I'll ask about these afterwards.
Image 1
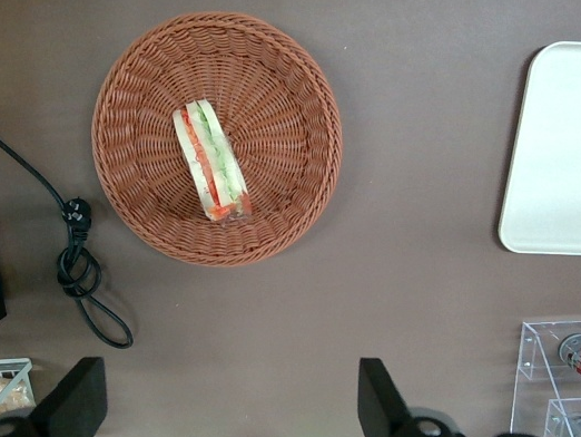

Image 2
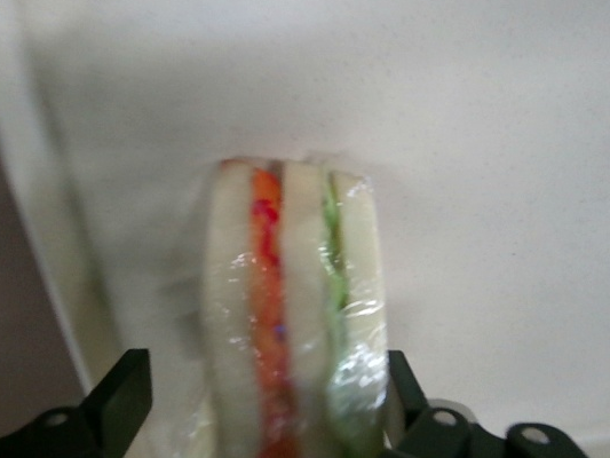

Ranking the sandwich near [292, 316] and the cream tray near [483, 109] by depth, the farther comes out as the cream tray.
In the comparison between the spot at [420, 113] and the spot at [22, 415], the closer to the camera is the spot at [420, 113].
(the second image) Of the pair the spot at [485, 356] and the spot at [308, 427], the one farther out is the spot at [485, 356].
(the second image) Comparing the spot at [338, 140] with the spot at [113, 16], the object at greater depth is the spot at [338, 140].
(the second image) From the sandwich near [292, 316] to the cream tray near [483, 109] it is 9.1 centimeters.
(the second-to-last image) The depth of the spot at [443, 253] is 60.3 centimeters.
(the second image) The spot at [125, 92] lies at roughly 12.5 centimeters from the camera.
